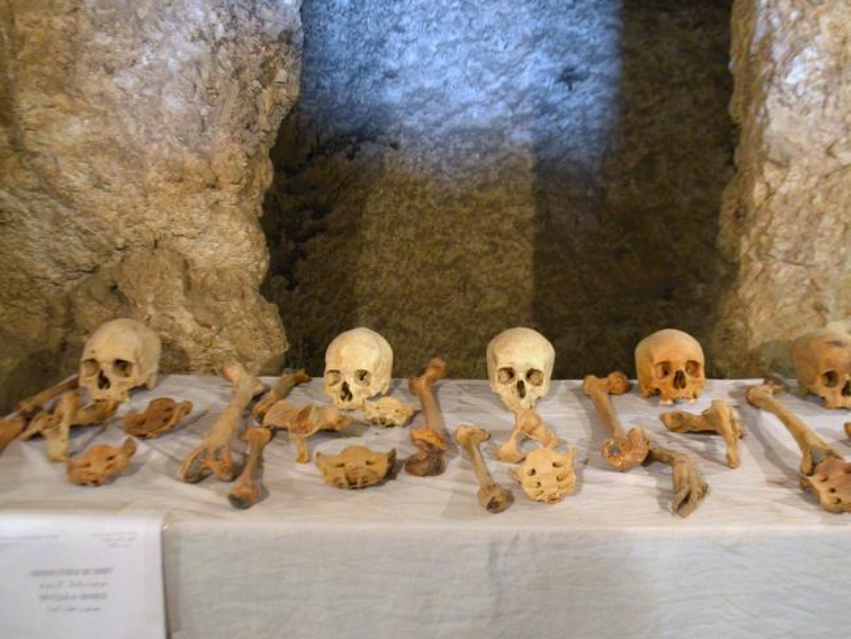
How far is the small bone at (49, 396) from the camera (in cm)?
190.3
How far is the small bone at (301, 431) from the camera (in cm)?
177.0
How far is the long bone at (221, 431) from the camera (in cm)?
164.4
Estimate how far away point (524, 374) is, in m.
1.915
